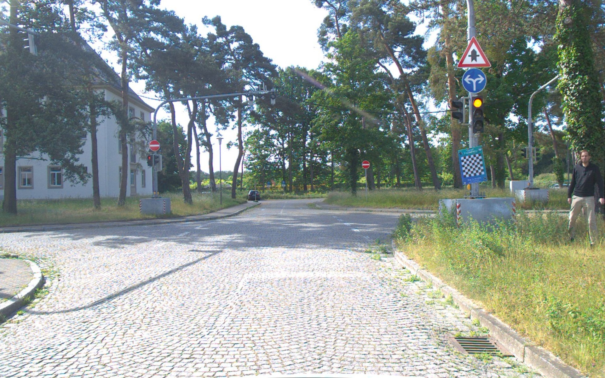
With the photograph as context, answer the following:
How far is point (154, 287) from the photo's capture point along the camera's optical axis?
8.28 metres

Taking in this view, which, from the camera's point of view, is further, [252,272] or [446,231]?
[446,231]

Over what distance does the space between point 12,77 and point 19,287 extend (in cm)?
1982

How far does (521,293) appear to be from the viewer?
6.27 metres

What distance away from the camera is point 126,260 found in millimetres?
12206

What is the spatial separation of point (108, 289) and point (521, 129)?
135ft

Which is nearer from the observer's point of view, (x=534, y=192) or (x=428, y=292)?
(x=428, y=292)

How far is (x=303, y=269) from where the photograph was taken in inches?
385

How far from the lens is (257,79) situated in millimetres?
58107

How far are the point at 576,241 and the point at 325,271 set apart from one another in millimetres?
4845

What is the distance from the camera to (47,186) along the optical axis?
51904mm

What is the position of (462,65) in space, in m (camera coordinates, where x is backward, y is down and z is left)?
(-12.59, -2.85, -3.83)

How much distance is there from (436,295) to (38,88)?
2558cm

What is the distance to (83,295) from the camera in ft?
26.6

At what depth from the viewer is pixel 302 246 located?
1334 cm

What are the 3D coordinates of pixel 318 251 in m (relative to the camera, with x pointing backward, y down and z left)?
(-12.39, 1.51, -0.26)

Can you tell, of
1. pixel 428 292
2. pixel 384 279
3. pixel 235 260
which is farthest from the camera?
pixel 235 260

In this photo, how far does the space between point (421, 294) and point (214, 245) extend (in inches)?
311

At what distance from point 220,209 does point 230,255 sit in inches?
1058

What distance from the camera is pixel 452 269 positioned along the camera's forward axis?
8.07 meters

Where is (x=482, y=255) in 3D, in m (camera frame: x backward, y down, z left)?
(-7.97, 1.03, -2.75)

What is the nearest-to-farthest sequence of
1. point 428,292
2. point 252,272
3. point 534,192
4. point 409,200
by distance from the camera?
point 428,292 < point 252,272 < point 534,192 < point 409,200

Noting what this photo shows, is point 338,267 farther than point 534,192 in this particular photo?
No
